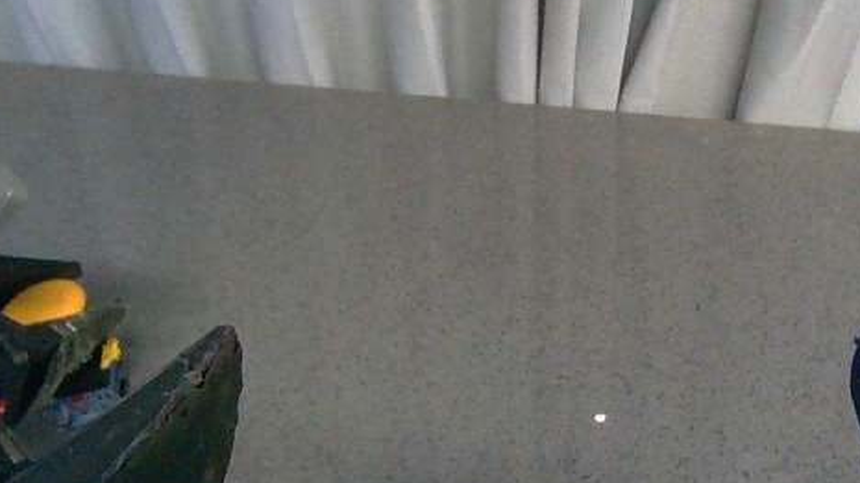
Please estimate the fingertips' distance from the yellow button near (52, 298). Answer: My estimate: 321 mm.
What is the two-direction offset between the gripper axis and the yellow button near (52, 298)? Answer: Move 211 mm left and 146 mm down.
